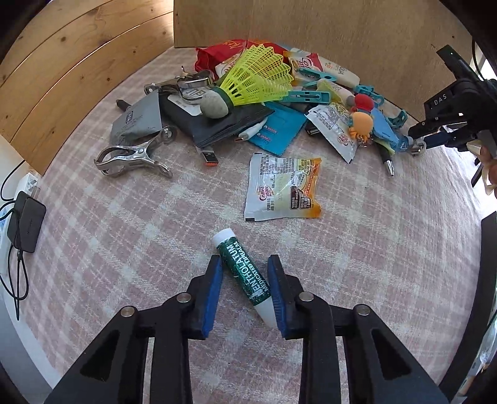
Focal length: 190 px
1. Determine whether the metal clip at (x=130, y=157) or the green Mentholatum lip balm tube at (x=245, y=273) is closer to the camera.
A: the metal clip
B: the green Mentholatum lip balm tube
B
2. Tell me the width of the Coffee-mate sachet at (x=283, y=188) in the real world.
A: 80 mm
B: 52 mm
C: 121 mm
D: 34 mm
B
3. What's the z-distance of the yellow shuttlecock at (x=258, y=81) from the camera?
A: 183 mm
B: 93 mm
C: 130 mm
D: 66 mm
C
